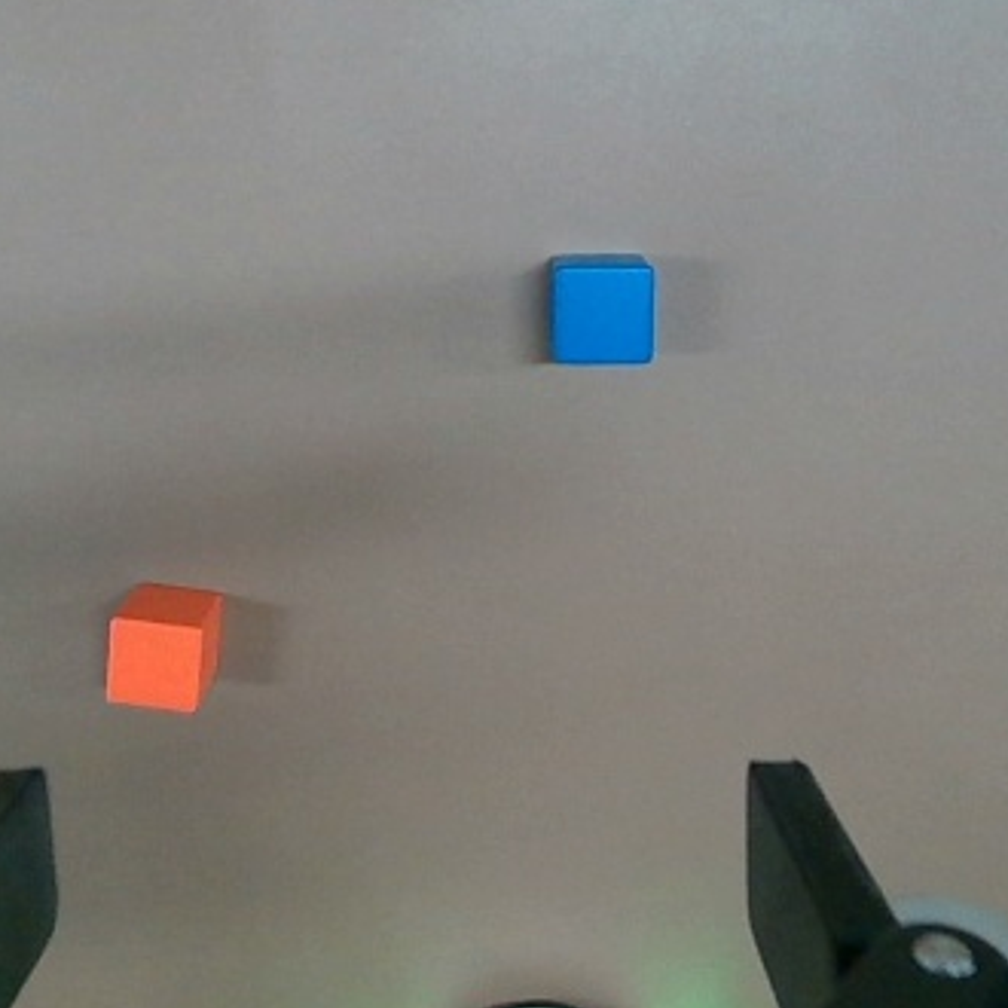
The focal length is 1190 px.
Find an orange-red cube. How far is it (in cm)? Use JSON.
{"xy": [160, 646], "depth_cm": 62.7}
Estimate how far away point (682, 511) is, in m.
0.654
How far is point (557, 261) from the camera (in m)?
0.629
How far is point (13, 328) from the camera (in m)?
0.645
